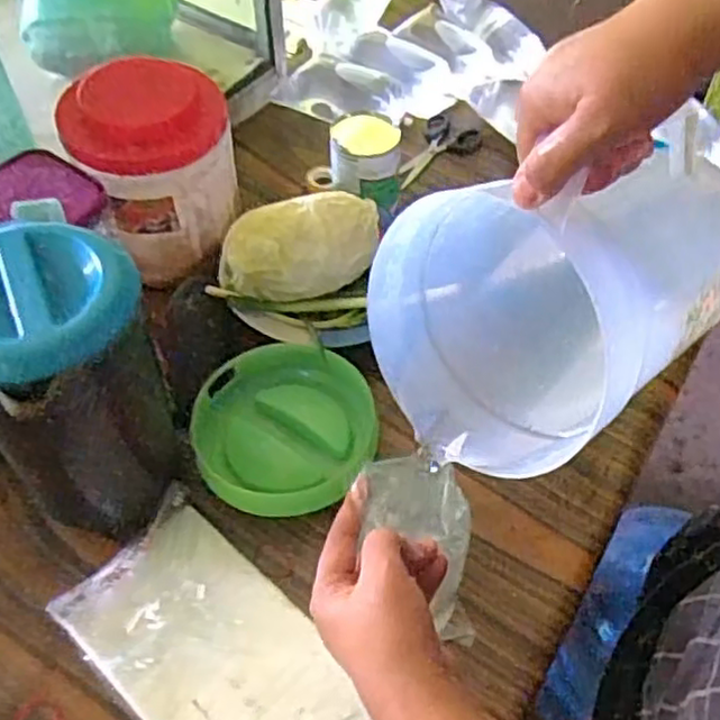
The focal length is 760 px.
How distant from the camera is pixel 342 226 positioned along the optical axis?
2.373 feet

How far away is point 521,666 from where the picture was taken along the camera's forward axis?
559 mm

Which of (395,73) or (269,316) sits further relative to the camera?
(395,73)

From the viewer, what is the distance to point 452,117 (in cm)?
96.9

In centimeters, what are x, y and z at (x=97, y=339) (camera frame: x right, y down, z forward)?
(-16.1, -1.3, 49.7)

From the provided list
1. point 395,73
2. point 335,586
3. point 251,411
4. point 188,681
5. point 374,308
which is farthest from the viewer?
point 395,73

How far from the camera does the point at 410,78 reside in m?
0.954

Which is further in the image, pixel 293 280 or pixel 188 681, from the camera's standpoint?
pixel 293 280

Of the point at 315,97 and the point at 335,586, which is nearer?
the point at 335,586

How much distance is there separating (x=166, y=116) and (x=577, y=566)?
0.523 m

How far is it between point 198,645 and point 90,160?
413 millimetres

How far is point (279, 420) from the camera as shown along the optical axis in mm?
691

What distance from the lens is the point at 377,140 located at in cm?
80.1

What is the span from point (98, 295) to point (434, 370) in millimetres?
216

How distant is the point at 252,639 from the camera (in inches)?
22.80

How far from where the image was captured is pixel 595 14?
1.682 metres

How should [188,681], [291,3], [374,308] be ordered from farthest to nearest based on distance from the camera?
[291,3] → [188,681] → [374,308]

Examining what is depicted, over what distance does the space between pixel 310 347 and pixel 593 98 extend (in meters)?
0.450

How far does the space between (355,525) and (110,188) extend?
41.4 cm

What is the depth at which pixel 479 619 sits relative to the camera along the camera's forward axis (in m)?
0.586

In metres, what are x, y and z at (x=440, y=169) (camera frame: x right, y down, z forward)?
(0.100, -0.234, 0.918)

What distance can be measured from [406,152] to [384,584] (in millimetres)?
653

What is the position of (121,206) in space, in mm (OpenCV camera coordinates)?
(-214, -141, 723)
